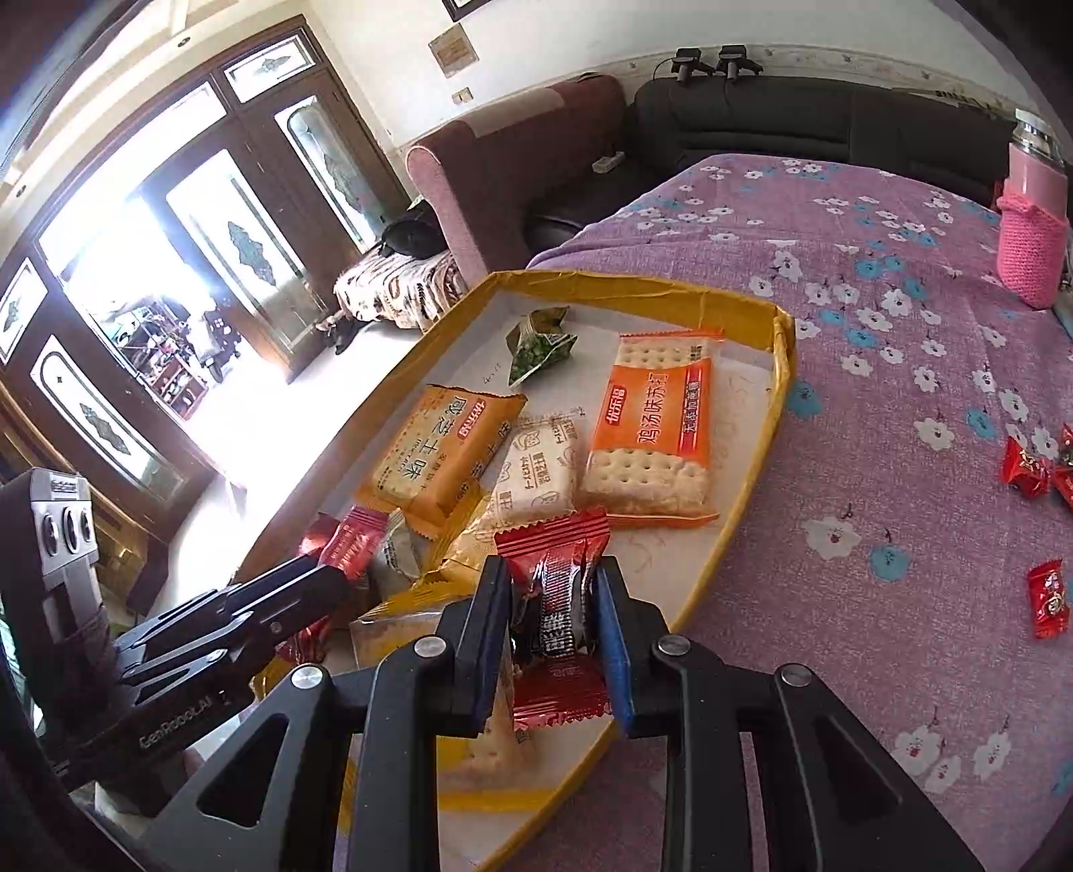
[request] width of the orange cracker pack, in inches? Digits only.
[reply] 2.2
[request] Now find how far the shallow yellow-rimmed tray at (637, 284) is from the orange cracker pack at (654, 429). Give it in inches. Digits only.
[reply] 4.2
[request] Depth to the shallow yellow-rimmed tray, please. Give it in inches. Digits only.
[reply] 9.4
